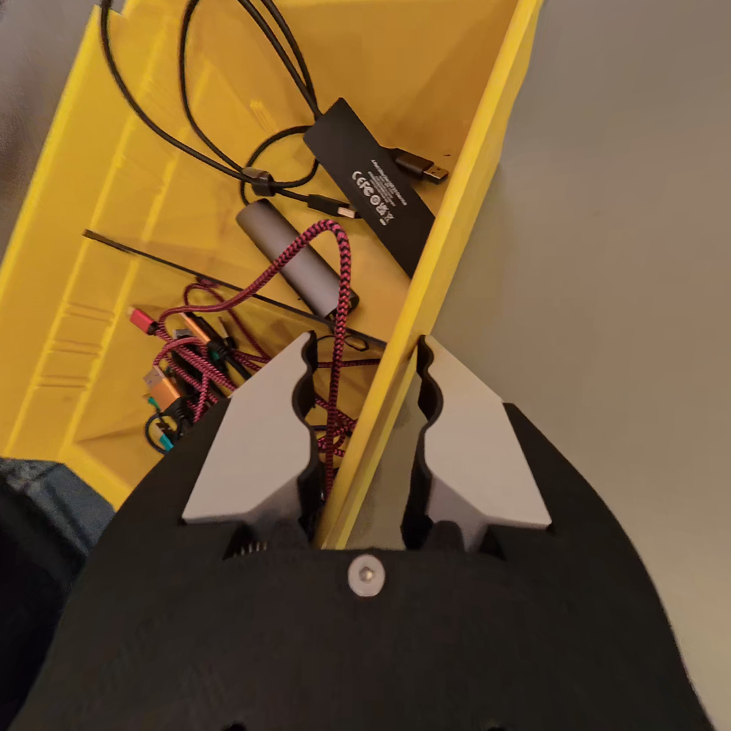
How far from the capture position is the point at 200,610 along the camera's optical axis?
45 mm

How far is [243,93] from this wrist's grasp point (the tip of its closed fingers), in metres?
0.193

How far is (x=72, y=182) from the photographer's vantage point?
0.549 ft

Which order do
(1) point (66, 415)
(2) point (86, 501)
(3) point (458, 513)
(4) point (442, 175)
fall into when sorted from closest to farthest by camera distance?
(3) point (458, 513)
(4) point (442, 175)
(1) point (66, 415)
(2) point (86, 501)

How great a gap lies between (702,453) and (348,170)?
222mm

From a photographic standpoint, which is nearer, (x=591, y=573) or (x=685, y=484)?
(x=591, y=573)

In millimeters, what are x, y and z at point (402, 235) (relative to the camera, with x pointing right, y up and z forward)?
(21, 74, 176)

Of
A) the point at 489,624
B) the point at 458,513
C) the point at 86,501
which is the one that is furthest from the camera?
the point at 86,501

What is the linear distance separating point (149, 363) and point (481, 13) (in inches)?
10.72

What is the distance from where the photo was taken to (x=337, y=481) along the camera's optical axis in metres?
0.114

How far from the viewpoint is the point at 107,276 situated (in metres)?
0.194

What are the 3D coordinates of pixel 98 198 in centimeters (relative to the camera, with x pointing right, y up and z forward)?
(-15.4, 9.6, 17.7)

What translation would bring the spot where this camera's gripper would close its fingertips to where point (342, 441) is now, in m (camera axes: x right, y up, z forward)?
(-0.014, -0.060, 0.029)

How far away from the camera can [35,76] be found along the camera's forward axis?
0.376 metres

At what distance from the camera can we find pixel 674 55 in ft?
0.524

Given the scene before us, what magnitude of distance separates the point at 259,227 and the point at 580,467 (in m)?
0.233

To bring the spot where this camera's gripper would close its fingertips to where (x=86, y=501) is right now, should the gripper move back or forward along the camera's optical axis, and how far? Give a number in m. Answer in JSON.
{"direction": "forward", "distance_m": 0.140}

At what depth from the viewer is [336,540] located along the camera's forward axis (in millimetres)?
136

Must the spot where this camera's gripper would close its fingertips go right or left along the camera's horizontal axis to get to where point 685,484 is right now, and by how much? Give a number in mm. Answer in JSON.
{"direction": "right", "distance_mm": 145}

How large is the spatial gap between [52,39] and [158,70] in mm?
397

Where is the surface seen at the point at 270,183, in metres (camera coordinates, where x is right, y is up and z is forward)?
(-0.062, 0.119, 0.200)

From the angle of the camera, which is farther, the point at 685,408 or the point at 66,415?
the point at 66,415

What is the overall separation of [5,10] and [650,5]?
2.508 feet

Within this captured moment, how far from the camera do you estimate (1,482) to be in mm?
282

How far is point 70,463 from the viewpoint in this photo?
0.209 meters

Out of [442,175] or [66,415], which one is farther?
[66,415]

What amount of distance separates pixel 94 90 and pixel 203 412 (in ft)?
0.594
